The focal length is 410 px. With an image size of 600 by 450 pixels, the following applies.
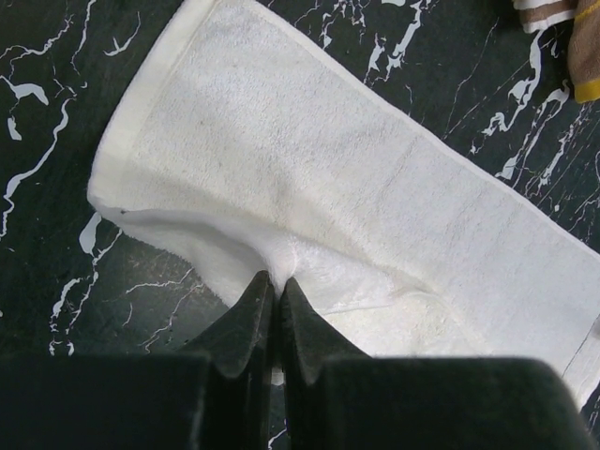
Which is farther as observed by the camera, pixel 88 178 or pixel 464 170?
pixel 464 170

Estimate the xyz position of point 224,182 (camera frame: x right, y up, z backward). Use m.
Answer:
(-0.046, 0.026, -0.244)

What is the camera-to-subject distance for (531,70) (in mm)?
324

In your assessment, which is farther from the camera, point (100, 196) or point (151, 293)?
point (151, 293)

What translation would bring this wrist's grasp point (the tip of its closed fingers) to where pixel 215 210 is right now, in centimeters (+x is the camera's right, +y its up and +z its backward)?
(-4.3, 2.9, -9.6)

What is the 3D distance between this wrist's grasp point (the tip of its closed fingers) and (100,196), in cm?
12.8

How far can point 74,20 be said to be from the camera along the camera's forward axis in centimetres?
19.4

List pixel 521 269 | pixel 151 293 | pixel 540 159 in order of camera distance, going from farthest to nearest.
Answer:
pixel 521 269
pixel 540 159
pixel 151 293

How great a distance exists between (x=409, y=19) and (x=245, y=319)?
24.8 cm

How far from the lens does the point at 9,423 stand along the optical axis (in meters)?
0.03

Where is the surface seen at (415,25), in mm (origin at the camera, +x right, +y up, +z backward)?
(76, 132, -272)

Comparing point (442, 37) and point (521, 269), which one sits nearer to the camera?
point (442, 37)

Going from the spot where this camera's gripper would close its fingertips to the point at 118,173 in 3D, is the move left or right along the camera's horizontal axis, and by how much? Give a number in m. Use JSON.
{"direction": "left", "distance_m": 0.092}

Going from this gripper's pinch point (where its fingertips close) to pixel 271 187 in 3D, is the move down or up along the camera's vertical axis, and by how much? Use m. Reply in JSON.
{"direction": "up", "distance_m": 0.044}

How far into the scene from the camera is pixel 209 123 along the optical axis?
23.3 cm

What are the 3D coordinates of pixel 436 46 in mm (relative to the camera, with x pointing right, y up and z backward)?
(94, 123, -283)

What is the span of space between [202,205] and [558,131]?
30.9 cm

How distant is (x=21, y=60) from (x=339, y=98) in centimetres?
17.7

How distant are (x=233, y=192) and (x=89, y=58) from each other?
104 millimetres

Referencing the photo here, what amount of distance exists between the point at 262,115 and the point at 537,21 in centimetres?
20.3

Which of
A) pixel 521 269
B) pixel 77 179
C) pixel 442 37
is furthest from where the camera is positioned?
pixel 521 269

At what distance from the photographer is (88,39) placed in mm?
199

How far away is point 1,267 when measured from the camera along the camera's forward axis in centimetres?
20.9

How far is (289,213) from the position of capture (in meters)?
0.27

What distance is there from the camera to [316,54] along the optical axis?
0.25 m

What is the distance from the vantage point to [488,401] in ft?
0.10

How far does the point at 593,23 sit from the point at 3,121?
1.275 feet
